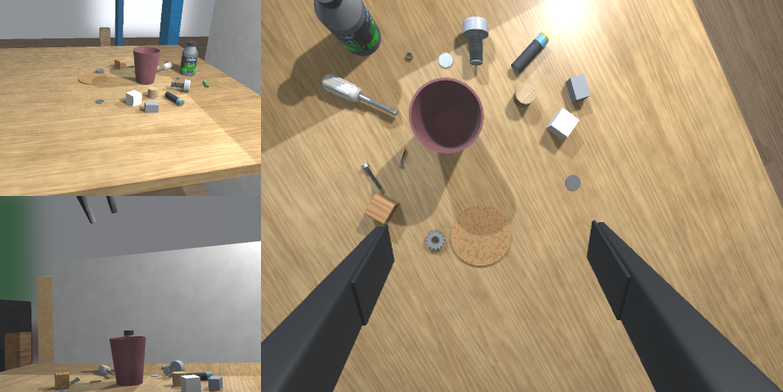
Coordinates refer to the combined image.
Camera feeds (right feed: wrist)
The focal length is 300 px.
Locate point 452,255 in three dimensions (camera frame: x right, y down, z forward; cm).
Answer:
(-11.4, 9.5, 47.8)

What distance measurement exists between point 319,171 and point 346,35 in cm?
19.9

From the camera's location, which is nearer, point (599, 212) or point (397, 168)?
point (397, 168)

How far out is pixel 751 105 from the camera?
4.927ft

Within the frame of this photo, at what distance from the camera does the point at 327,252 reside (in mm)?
443

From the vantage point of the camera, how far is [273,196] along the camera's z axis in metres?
0.423

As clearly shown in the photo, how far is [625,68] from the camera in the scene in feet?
1.654

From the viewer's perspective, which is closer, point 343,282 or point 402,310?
point 343,282

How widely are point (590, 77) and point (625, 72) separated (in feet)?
0.184

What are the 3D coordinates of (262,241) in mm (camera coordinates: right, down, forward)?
(-395, 71, 425)

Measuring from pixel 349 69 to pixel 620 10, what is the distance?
0.427 m

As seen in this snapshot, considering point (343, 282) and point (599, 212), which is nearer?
point (343, 282)

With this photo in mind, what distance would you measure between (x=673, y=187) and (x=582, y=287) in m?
0.225

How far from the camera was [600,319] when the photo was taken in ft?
1.749

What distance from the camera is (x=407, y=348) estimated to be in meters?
0.477

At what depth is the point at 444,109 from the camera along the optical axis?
45.0 centimetres

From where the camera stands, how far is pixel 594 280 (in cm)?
52.5
